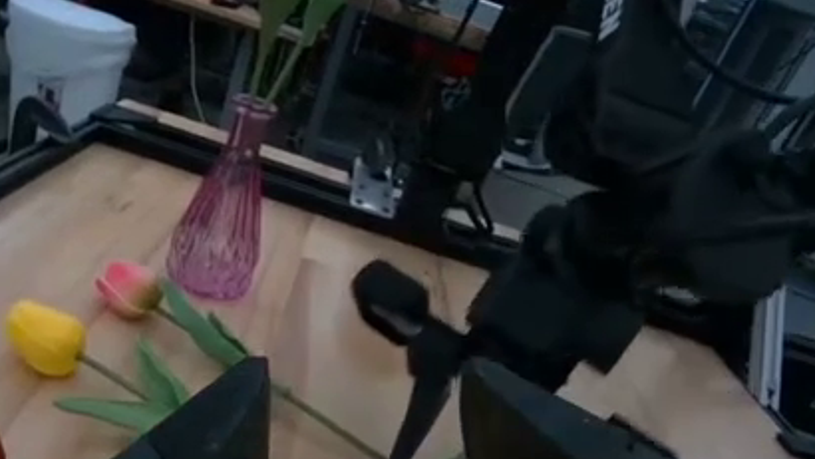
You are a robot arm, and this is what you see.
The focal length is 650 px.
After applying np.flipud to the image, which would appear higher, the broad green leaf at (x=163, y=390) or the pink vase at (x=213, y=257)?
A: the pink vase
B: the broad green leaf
B
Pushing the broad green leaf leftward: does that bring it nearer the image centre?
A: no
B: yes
A
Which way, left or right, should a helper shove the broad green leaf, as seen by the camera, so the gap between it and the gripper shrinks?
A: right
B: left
A
